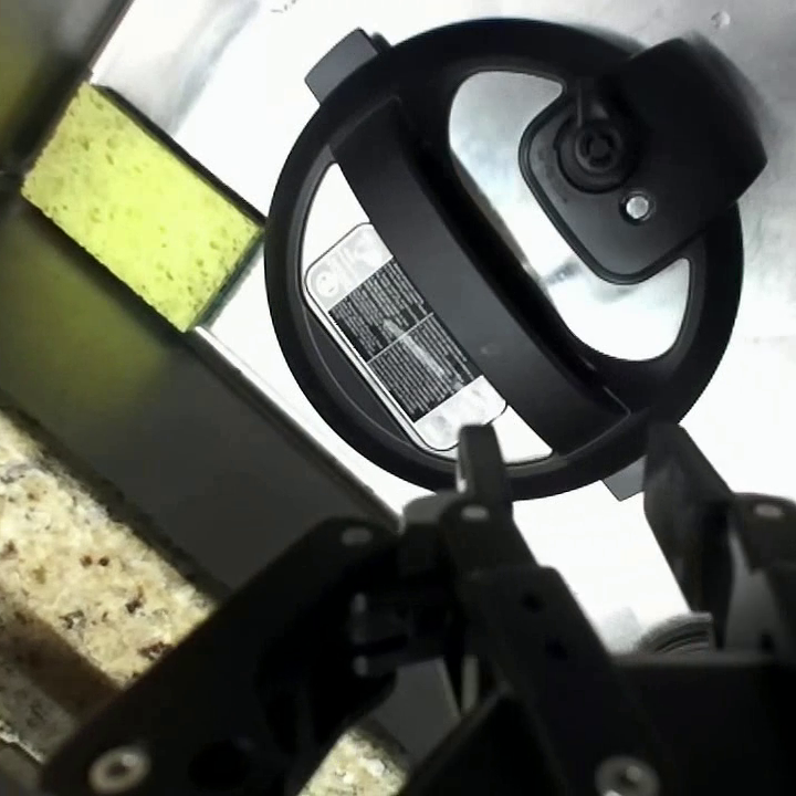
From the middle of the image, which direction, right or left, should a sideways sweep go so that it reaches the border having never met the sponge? Right.
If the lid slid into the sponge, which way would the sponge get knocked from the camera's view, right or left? Left.
